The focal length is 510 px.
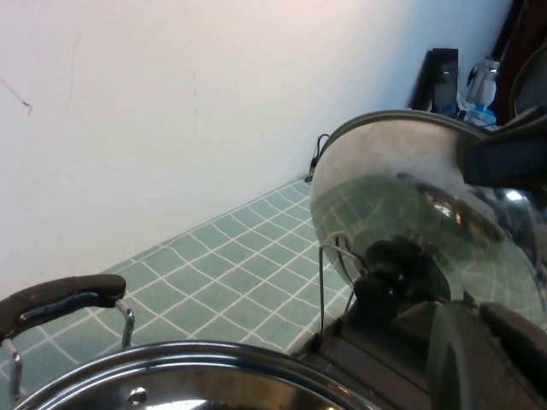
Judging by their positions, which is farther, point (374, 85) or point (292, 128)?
point (374, 85)

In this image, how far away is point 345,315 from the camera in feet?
2.078

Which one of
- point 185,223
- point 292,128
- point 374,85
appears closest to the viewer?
point 185,223

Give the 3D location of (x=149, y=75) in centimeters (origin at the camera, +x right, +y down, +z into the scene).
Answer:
(-11.0, -12.5, 47.3)

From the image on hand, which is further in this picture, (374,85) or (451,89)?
(451,89)

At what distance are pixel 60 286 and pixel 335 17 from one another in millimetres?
585

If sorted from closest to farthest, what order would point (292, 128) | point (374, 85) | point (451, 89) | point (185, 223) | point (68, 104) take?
point (68, 104)
point (185, 223)
point (292, 128)
point (374, 85)
point (451, 89)

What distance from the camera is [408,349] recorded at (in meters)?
0.612

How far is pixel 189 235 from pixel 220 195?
68mm

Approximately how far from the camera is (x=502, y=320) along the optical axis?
101 millimetres

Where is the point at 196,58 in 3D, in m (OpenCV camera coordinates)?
(-0.074, -0.154, 0.517)

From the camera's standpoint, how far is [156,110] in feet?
1.656

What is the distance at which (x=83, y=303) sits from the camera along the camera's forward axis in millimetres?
291

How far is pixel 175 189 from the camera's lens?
597 millimetres

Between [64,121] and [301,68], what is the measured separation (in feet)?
1.269

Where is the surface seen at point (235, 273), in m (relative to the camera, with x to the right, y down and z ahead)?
(-0.042, 0.075, 0.626)

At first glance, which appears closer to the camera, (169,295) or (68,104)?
(68,104)

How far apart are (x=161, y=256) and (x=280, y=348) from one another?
0.619 feet

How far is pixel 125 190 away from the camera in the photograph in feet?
1.718

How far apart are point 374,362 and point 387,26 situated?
0.617 metres

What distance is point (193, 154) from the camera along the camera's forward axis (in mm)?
593

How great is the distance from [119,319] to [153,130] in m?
0.187

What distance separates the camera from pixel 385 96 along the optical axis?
1.102 m
